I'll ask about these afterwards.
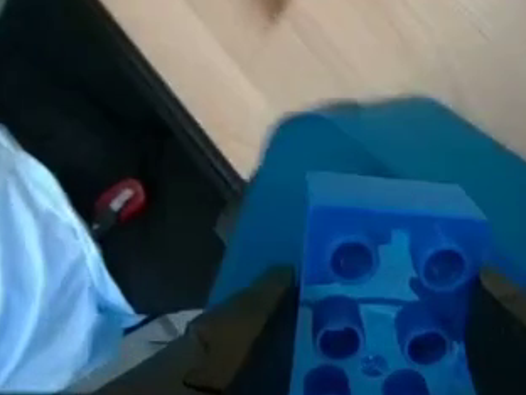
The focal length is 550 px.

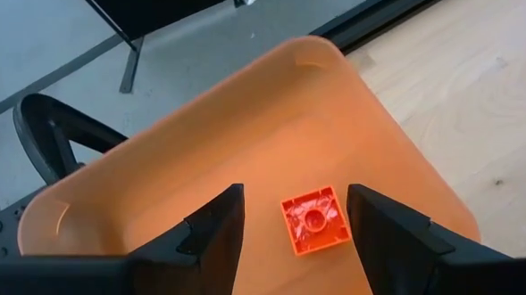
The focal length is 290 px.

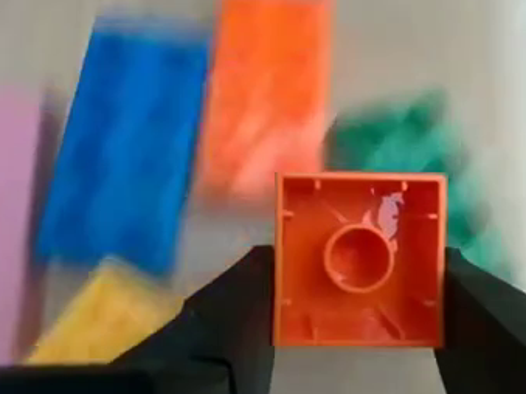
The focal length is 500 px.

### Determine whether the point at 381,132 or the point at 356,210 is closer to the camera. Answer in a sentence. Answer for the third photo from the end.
The point at 356,210 is closest.

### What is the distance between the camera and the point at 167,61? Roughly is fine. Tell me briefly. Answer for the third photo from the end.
290 mm.

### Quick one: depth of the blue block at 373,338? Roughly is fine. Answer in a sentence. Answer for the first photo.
It's about 100 mm away.

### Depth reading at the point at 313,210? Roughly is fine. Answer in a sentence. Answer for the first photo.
I'd say 93 mm.

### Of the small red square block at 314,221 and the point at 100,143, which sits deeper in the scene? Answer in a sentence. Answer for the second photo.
That's the point at 100,143.

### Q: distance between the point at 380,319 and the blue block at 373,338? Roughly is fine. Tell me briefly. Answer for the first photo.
4 mm or so.

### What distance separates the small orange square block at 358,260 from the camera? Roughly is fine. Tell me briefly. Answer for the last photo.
About 95 mm from the camera.

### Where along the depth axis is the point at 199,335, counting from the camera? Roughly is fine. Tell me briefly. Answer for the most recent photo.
Maybe 67 mm.

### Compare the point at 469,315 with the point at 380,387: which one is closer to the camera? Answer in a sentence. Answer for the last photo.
The point at 469,315 is closer to the camera.

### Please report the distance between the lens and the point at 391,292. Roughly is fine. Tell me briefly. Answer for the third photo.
Approximately 94 mm.

